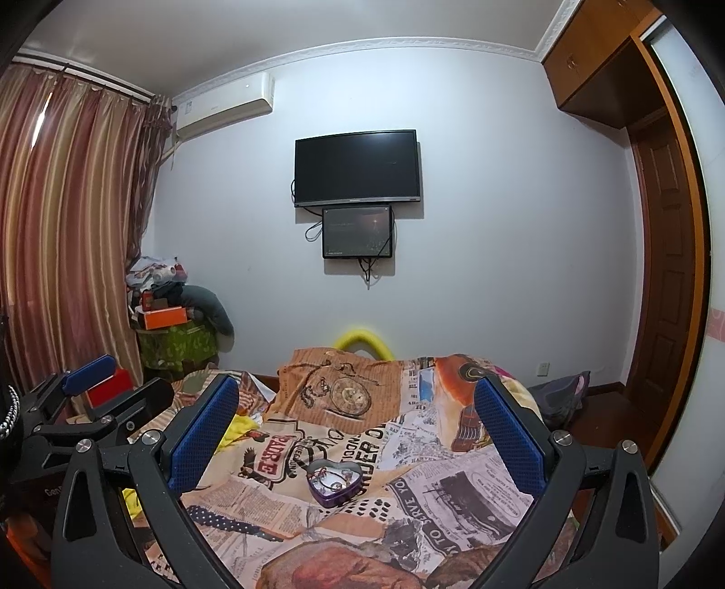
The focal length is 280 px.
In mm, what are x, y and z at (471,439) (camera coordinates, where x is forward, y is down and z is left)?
(543, 321, -269)

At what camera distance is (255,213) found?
5.434ft

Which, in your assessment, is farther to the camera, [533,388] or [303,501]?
[533,388]

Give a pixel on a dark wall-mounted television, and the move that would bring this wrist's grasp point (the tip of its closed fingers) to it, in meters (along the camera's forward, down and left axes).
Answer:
[356,167], offset (1.303, -0.769, -0.015)

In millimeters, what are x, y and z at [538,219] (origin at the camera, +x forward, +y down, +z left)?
(1345, -477, -1095)

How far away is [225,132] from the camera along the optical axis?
161.5 cm

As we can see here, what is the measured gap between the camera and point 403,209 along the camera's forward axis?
1.492 metres

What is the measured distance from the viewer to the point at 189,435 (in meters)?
0.074

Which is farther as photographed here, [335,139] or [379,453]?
[335,139]

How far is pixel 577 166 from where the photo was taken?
47.99 inches

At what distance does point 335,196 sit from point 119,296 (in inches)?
61.04

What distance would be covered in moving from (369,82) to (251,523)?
2.056 meters

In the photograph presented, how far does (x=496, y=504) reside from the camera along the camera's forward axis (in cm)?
30.6

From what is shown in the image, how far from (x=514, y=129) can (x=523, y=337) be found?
1293 millimetres

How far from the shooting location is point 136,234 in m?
1.630

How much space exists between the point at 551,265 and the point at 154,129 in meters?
3.021

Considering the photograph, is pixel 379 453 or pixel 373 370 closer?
pixel 379 453

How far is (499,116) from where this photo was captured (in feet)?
4.202
